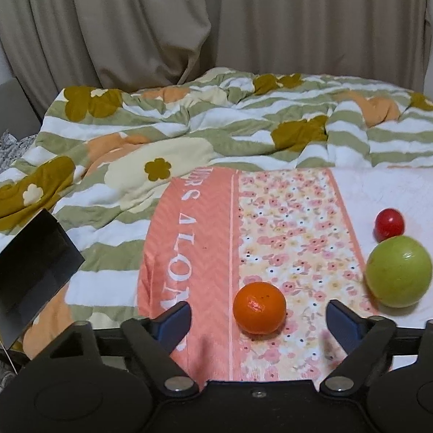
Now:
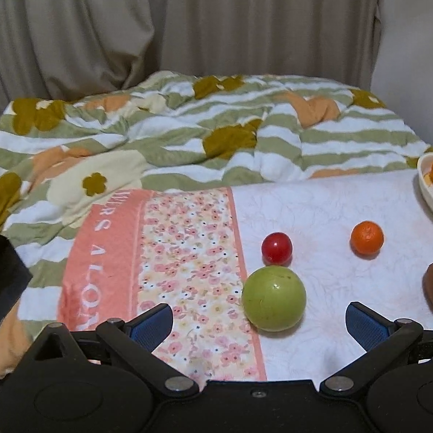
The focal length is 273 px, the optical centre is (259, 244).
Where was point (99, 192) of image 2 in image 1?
[163, 178]
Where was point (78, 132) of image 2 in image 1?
[136, 120]
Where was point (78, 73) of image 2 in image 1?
[132, 65]
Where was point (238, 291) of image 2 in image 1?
[355, 267]
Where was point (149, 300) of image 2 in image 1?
[254, 274]
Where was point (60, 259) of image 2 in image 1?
[119, 243]
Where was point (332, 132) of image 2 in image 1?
[395, 132]
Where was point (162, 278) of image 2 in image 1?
[268, 252]
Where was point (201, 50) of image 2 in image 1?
[257, 49]
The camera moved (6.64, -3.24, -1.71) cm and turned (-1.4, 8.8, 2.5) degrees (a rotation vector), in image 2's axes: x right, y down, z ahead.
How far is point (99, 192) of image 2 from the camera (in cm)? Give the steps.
Same point in image 1: (163, 178)
Lens distortion: too large to triangulate
Estimated depth ~ 57.3 cm
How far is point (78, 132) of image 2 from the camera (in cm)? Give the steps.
Same point in image 1: (136, 120)
Lens distortion: too large to triangulate
Estimated depth ~ 68.1 cm
